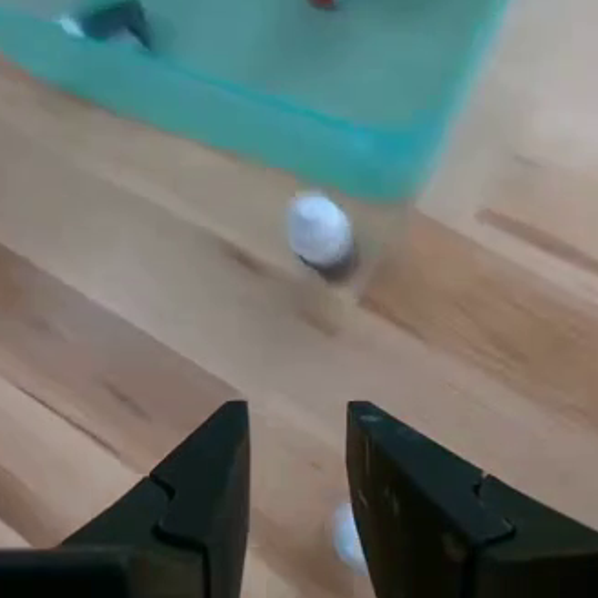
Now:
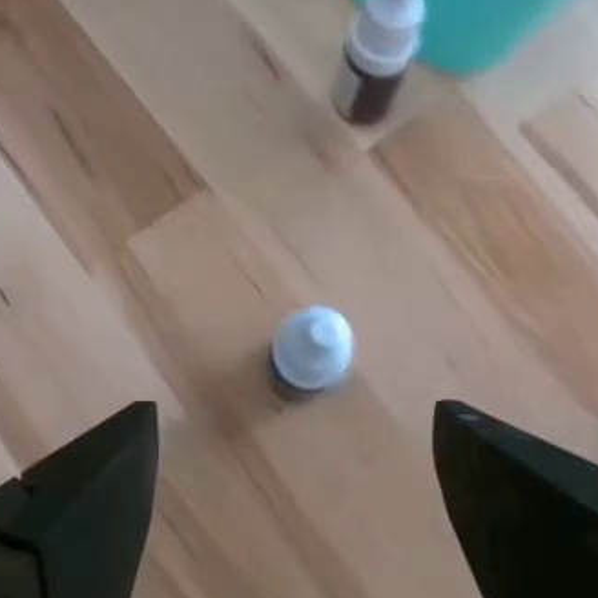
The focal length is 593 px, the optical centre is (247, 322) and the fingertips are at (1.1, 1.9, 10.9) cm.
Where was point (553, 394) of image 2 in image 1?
out of view
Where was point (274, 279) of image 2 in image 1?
[324, 449]
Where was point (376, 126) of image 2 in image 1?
[354, 278]
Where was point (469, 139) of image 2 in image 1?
[438, 249]
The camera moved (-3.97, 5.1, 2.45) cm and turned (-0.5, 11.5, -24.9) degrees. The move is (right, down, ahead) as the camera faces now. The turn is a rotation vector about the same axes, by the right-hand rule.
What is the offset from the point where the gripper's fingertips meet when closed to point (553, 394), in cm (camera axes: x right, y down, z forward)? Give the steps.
Same point in image 1: out of view, so can't triangulate
Depth ≈ 16.4 cm
Right of the camera = (x - centre x) × depth / focal length = (553 - 247) × 16.4 / 593 = 8.5 cm
Down from the camera = (y - centre y) × depth / focal length = (394 - 322) × 16.4 / 593 = 2.0 cm
From the fingertips = (right, down, depth) - fingertips = (8.5, 2.0, 16.4) - (1.1, 1.9, 10.9) = (7.4, 0.1, 5.5) cm
Is that point where the fingertips would close? no
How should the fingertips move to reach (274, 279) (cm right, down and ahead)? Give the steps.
Same point in image 1: (324, 449)
Lens distortion: small
Corrected for the turn = (324, 449) rotated by (0.5, -11.5, 24.9) degrees = (149, 439)
Shift in y = 439 - 279 = 160 px
Pixels from centre = 439 - 322 = 117 px
Depth = (focal length × move down - pixels from centre × move ahead) / shift = (593 × 5.1 - 117 × 2.45) / 160 = (3024.3 - 286.65) / 160 = 2737.65 / 160 = 17.1 cm
Right of the camera = (x - centre x) × depth / focal length = (274 - 247) × 17.1 / 593 = 0.8 cm
Down from the camera = (y - centre y) × depth / focal length = (279 - 322) × 17.1 / 593 = -1.2 cm
From the fingertips = (right, down, depth) - fingertips = (0.8, -1.2, 17.1) - (1.1, 1.9, 10.9) = (-0.3, -3.1, 6.2) cm
Is that point where the fingertips would close? no
